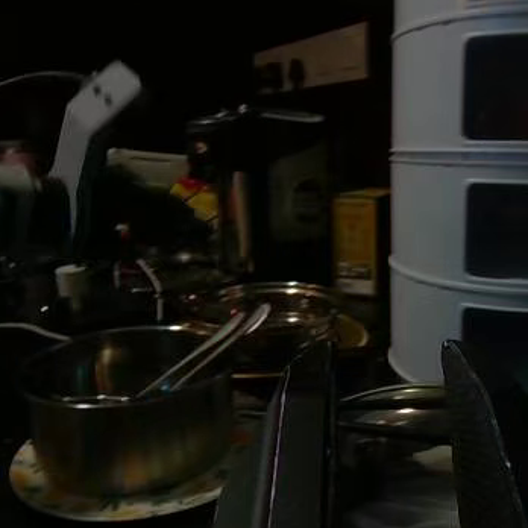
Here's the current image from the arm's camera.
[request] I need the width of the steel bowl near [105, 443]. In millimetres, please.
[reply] 129
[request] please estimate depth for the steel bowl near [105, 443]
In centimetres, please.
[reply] 38.4
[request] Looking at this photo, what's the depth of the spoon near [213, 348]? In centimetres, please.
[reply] 45.4
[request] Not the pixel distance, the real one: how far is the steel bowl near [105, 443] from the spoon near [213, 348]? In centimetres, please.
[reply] 10.2
